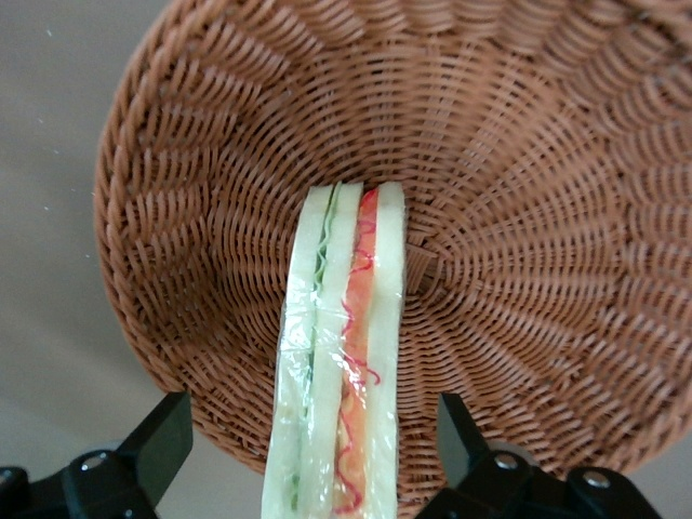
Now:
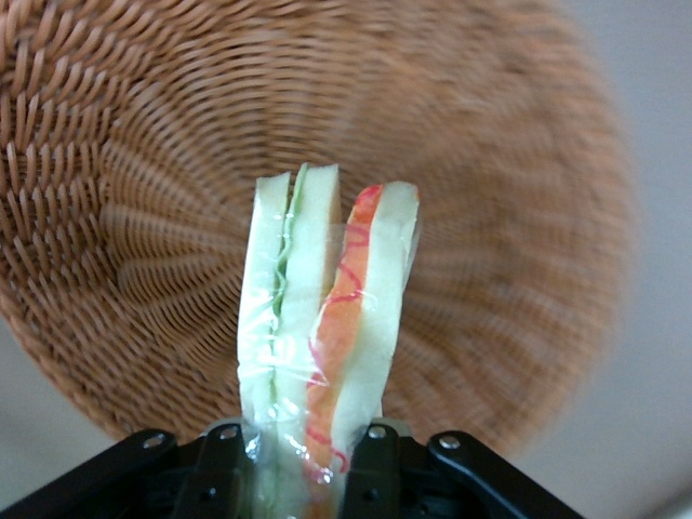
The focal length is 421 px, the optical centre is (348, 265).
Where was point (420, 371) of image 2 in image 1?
[513, 389]
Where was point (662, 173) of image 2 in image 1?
out of view
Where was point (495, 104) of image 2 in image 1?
[647, 136]
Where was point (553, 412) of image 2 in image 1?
[670, 446]
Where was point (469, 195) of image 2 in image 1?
[595, 222]
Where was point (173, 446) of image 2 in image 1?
on the gripper
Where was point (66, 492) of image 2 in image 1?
on the gripper
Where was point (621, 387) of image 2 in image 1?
out of view
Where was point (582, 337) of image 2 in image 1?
out of view
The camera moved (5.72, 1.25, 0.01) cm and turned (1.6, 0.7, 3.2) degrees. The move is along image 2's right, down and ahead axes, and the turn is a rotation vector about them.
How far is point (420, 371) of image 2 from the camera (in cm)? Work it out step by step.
In image 1: (513, 389)
Lens distortion: small
Corrected for the turn = (513, 389) rotated by (-1.6, -0.7, -3.2) degrees = (515, 392)
Shift in x = 515 - 420 = 95 px
Pixels from centre = 515 - 348 = 167 px
Depth = (focal length * move right - pixels from centre * move ahead) / shift = (421 * 5.72 - 167 * 0.01) / 95 = (2408.12 - 1.67) / 95 = 2406.45 / 95 = 25.3 cm
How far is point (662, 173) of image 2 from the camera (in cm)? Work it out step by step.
In image 1: out of view, so can't triangulate
Depth by eye ≈ 19.8 cm
